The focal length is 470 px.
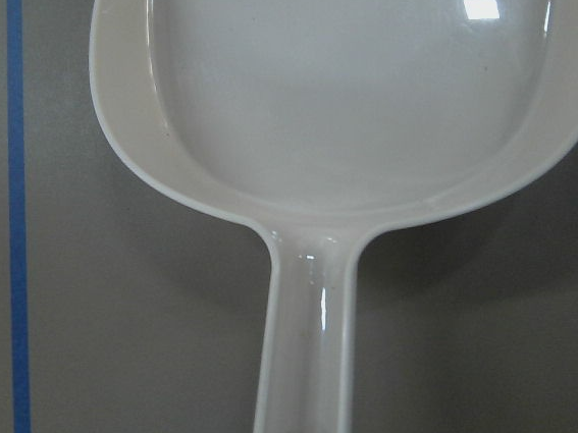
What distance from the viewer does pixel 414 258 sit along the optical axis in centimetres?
22.4

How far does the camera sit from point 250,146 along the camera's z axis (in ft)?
0.791

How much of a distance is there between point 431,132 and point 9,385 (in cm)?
25.4

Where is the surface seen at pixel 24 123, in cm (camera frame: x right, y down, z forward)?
(-14.9, -5.2, 26.5)

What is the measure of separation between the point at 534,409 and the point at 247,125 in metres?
0.187

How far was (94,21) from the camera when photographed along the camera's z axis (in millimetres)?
230

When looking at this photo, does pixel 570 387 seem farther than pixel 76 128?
No

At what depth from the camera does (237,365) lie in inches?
9.13

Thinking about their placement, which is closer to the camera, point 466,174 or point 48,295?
point 466,174

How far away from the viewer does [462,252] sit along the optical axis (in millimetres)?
221

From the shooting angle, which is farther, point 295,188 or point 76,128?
point 76,128

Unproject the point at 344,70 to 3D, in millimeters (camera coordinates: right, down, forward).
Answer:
(28, -73, 237)

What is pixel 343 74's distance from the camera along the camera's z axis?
23.7 centimetres

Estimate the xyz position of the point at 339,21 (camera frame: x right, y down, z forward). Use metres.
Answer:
(0.026, -0.099, 0.239)

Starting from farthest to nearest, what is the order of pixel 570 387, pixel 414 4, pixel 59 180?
pixel 59 180, pixel 414 4, pixel 570 387

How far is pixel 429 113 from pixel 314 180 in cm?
6.4

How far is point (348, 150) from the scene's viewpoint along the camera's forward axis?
23.2cm

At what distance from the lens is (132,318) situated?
0.799 ft

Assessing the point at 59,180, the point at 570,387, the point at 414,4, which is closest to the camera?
the point at 570,387

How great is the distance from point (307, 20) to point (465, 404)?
0.656ft

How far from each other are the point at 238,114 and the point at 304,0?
6.8cm

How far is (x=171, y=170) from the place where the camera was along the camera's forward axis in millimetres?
227

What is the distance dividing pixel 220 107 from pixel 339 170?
7.1cm
